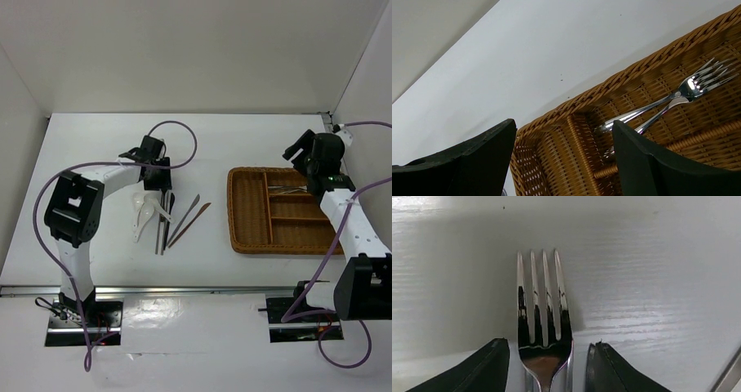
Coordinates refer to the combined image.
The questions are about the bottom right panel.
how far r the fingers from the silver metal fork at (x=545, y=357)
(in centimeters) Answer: 0.4
